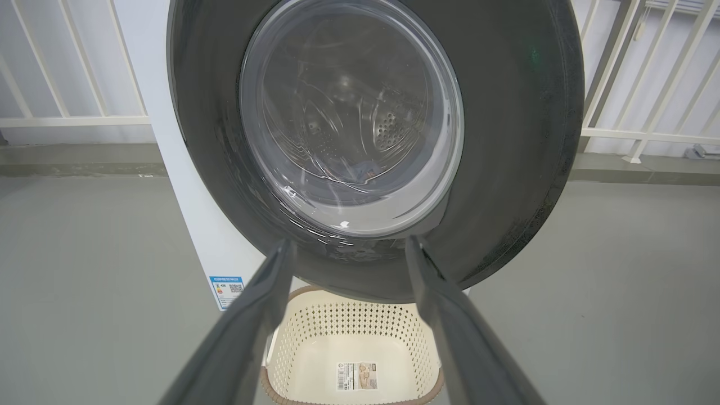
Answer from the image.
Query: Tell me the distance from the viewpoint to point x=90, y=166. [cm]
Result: Roughly 113.9 cm
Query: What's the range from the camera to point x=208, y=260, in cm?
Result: Roughly 53.1 cm
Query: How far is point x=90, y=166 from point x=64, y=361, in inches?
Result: Roughly 38.5 in
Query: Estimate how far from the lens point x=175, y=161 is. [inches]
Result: Roughly 16.6 in
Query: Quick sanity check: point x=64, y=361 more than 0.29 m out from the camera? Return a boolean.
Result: True
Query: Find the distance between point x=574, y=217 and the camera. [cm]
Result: Roughly 101.7 cm
